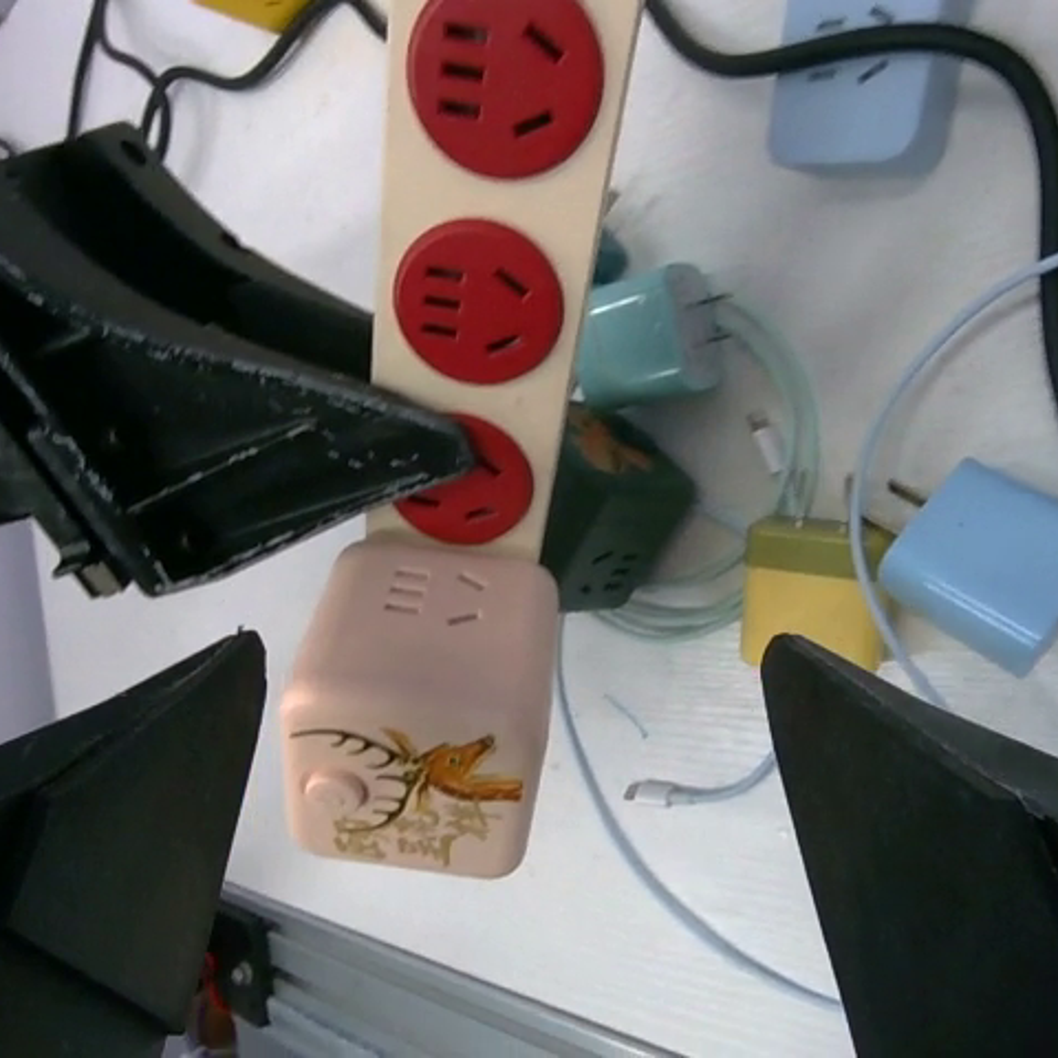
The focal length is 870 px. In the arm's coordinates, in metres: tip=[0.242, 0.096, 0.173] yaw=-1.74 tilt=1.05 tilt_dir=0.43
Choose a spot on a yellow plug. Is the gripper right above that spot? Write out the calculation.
Yellow plug: pixel (801, 578)
Spot straight below the gripper: (852, 579)
Gap right in the image ≈ -0.013 m
Gap up in the image ≈ -0.001 m
Image right, in the arm's axes = (cos(yaw), sin(yaw)) = (cos(-1.74), sin(-1.74)) = (-0.168, -0.986)
Image up, in the arm's axes = (-sin(yaw), cos(yaw)) = (0.986, -0.168)
Move = gap right · image right + gap up · image up = -0.013 · (-0.168, -0.986) + (-0.001) · (0.986, -0.168) = (0.001, 0.013) m
Target = tip + move = (0.242, 0.096) + (0.001, 0.013) = (0.243, 0.109) m
Distance to move = √(0.001² + 0.013²) = 0.013 m
Lined up (within 0.02 m)? 0.013 < 0.02, so yes
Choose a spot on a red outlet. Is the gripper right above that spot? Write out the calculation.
Red outlet: pixel (501, 76)
Spot straight below the gripper: (852, 579)
Gap right in the image ≈ -0.013 m
Gap up in the image ≈ 0.102 m
Image right, in the arm's axes = (cos(yaw), sin(yaw)) = (cos(-1.74), sin(-1.74)) = (-0.168, -0.986)
Image up, in the arm's axes = (-sin(yaw), cos(yaw)) = (0.986, -0.168)
Move = gap right · image right + gap up · image up = -0.013 · (-0.168, -0.986) + 0.102 · (0.986, -0.168) = (0.103, -0.004) m
Target = tip + move = (0.242, 0.096) + (0.103, -0.004) = (0.345, 0.092) m
Distance to move = √(0.103² + (-0.004)²) = 0.103 m
Lined up (within 0.02 m)? 0.103 ≥ 0.02, so no
